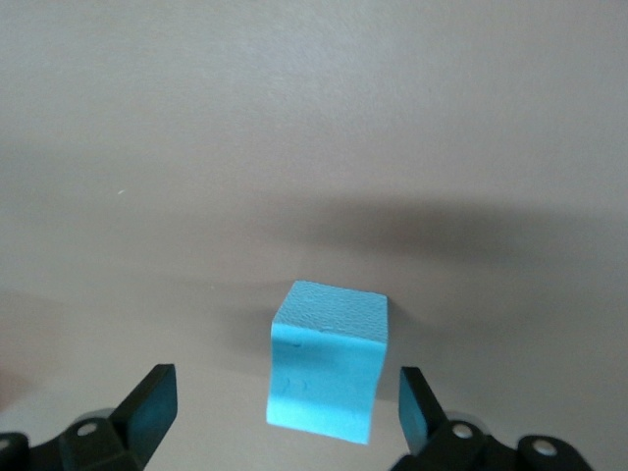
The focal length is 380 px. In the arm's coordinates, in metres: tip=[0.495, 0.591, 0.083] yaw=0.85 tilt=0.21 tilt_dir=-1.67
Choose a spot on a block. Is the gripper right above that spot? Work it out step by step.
Block: at (330, 329)
Where the gripper would land: (305, 338)
Offset right in the image ≈ 0.012 m
Offset up in the image ≈ 0.004 m
Image right, in the arm's axes = (cos(yaw), sin(yaw)) = (cos(0.85), sin(0.85)) = (0.660, 0.751)
Image up, in the arm's axes = (-sin(yaw), cos(yaw)) = (-0.751, 0.660)
Move = offset right · image right + offset up · image up = 0.012 · (0.660, 0.751) + 0.004 · (-0.751, 0.660) = (0.005, 0.012) m
Goal = tip + move = (0.495, 0.591) + (0.005, 0.012) = (0.500, 0.603) m
Distance to move = √(0.005² + 0.012²) = 0.013 m
Lined up (within 0.02 m)? 0.013 < 0.02, so yes
